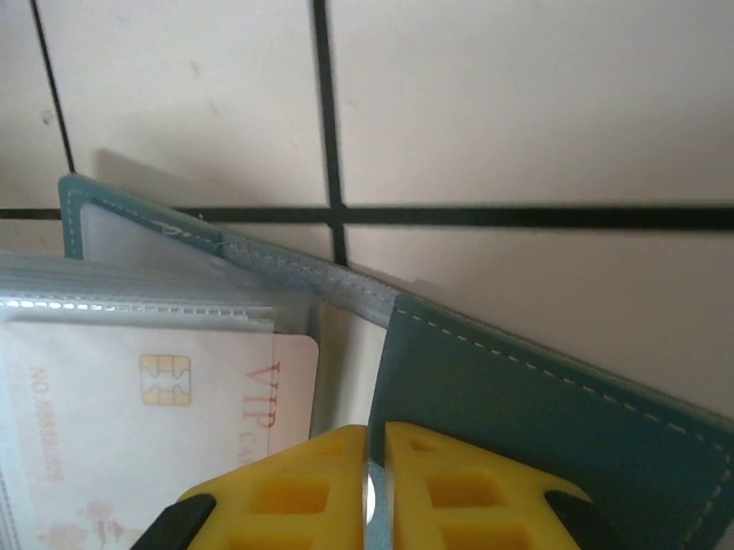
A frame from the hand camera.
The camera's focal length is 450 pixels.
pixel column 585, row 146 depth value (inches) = 2.5
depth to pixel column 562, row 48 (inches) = 2.4
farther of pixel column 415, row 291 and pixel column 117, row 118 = pixel column 117, row 118
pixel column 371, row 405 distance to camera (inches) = 3.6
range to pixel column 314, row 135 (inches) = 3.5
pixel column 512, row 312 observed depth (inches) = 3.0
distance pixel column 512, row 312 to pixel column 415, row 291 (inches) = 0.7
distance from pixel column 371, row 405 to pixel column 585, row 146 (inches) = 2.4
